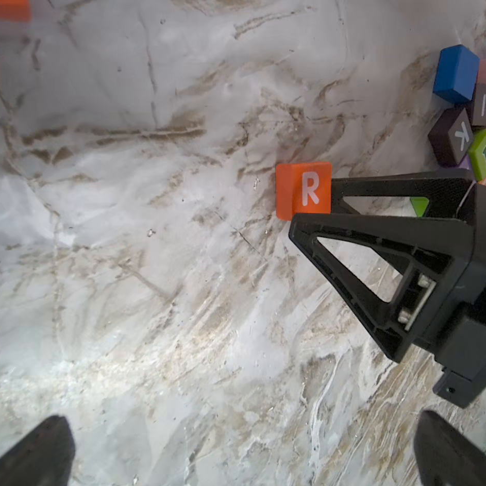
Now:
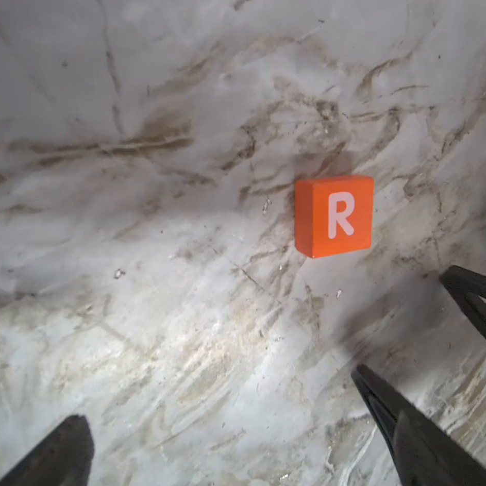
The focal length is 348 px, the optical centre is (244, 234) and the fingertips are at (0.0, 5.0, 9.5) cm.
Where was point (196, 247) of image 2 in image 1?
[207, 213]
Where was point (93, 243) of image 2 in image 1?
[132, 207]
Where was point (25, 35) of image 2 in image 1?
[92, 46]
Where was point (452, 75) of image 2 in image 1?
[377, 94]
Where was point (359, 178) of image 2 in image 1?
[322, 162]
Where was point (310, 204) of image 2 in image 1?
[288, 180]
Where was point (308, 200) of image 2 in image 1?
[287, 177]
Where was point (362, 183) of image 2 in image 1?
[323, 165]
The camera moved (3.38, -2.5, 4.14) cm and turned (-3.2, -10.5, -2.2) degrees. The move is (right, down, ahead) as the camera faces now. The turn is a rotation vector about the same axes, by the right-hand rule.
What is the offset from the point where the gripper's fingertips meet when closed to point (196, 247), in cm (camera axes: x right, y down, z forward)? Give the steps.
In image 1: (207, 213)
Lens distortion: small
With the camera's turn undone = (207, 213) rotated by (3.2, 10.5, 2.2) degrees = (272, 193)
Parallax in x = 272 - 196 = 76 px
Pixels from centre = 272 - 244 = 28 px
Depth = (focal length * move right - pixels from centre * move ahead) / parallax = (348 * 3.38 - 28 * 4.14) / 76 = (1176.24 - 115.92) / 76 = 1060.32 / 76 = 14.0 cm
Right of the camera = (x - centre x) * depth / focal length = (196 - 244) * 14.0 / 348 = -1.9 cm
Down from the camera = (y - centre y) * depth / focal length = (247 - 234) * 14.0 / 348 = 0.5 cm
Offset = (right, down, depth) - fingertips = (-1.9, 0.5, 14.0) - (0.0, 5.0, 9.5) = (-1.9, -4.5, 4.5) cm
Is that point where the fingertips would close? no
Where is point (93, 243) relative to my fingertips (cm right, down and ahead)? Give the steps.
In image 1: (132, 207)
Lens distortion: small
With the camera's turn undone = (132, 207) rotated by (3.2, 10.5, 2.2) degrees = (200, 186)
Parallax in x = 200 - 93 = 107 px
Pixels from centre = 200 - 244 = -44 px
Depth = (focal length * move right - pixels from centre * move ahead) / parallax = (348 * 3.38 - (-44) * 4.14) / 107 = (1176.24 - (-182.16)) / 107 = 1358.4 / 107 = 12.7 cm
Right of the camera = (x - centre x) * depth / focal length = (93 - 244) * 12.7 / 348 = -5.5 cm
Down from the camera = (y - centre y) * depth / focal length = (243 - 234) * 12.7 / 348 = 0.3 cm
Offset = (right, down, depth) - fingertips = (-5.5, 0.3, 12.7) - (0.0, 5.0, 9.5) = (-5.5, -4.7, 3.2) cm
Is that point where the fingertips would close? no
